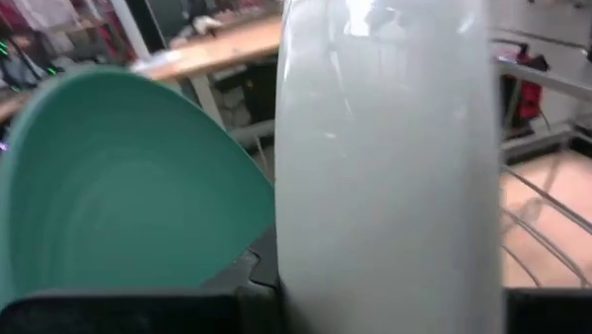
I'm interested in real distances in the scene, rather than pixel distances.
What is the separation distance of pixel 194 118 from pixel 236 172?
0.159ft

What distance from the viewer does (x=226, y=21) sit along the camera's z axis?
2203 mm

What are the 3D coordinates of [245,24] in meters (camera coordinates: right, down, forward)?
(-0.345, -0.968, 2.159)

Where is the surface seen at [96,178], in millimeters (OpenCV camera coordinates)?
(-87, 5, 138)

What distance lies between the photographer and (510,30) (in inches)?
116.97

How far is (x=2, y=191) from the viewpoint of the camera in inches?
3.62

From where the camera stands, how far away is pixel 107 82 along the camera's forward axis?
5.73 inches

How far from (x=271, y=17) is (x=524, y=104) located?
164.2 centimetres

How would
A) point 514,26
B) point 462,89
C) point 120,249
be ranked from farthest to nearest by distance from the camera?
point 514,26
point 120,249
point 462,89

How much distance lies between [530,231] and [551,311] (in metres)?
0.335

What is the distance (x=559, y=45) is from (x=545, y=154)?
9.838 feet

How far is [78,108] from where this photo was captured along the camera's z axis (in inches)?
5.12

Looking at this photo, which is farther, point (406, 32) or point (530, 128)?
point (530, 128)

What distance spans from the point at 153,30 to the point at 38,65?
6.625ft

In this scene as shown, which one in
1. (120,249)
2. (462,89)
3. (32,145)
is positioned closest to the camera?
(462,89)

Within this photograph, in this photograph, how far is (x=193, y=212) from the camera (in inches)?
7.59

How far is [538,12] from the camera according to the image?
323.5cm

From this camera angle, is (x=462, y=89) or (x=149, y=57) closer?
(x=462, y=89)

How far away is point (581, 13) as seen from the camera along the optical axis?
2948 millimetres

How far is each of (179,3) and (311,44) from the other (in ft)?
9.390

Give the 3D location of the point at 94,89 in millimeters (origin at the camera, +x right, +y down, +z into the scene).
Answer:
(-88, -34, 138)

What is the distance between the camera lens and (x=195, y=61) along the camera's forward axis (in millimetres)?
1626
